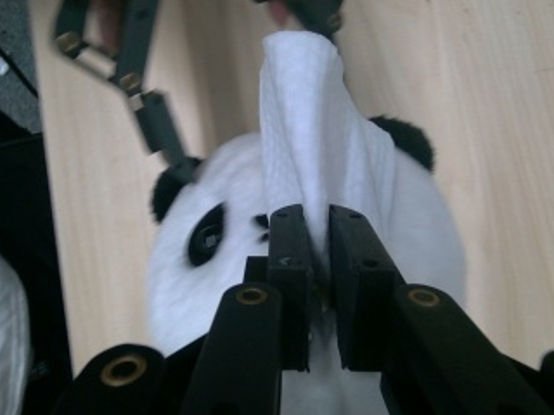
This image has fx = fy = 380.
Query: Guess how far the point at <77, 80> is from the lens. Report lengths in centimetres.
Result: About 24.3 centimetres.
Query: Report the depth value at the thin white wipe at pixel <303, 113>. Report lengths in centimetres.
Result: About 10.3 centimetres.
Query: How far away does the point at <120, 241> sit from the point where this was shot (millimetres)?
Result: About 230 millimetres.
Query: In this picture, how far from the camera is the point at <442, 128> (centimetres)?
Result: About 23.5 centimetres.
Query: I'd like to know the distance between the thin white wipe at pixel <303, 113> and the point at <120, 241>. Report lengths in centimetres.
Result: About 17.0 centimetres.
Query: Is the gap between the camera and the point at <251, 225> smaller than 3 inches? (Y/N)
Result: N.
